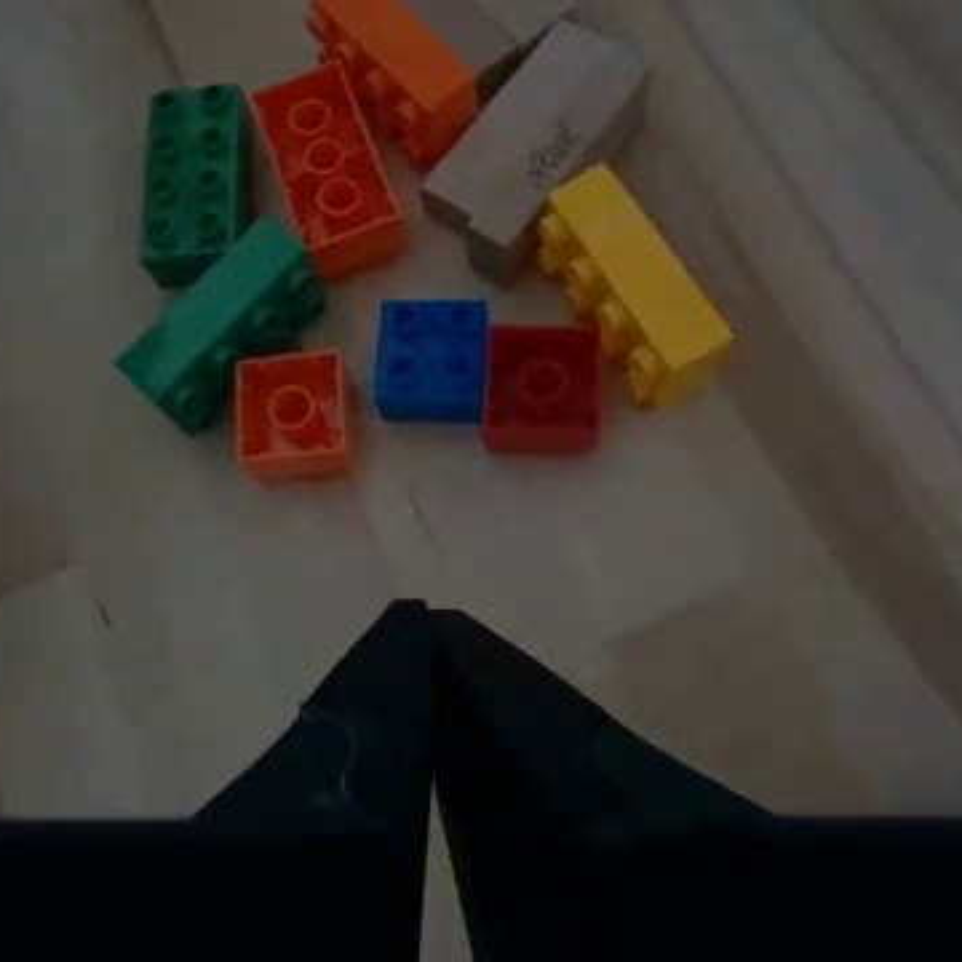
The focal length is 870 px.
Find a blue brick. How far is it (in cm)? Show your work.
Position in the image: (431, 356)
Edges: (428, 420), (433, 300)
Apparent size = √((433 − 428)² + (420 − 300)²) = 120 px
True size ≈ 3.6 cm
Distance = focal length × true size ÷ apparent size = 870 × 3.6 ÷ 120 = 26.1 cm
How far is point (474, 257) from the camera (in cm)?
27.1
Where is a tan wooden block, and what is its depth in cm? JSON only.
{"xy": [562, 118], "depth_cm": 26.4}
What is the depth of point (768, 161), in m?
0.27
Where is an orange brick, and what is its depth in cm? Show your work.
Position in the image: (295, 386)
Edges: (290, 353), (298, 478)
Apparent size = √((298 − 290)² + (478 − 353)²) = 125 px
True size ≈ 3.7 cm
Distance = focal length × true size ÷ apparent size = 870 × 3.7 ÷ 125 = 25.8 cm
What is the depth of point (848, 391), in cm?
25.1
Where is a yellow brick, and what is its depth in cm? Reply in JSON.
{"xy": [631, 292], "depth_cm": 23.6}
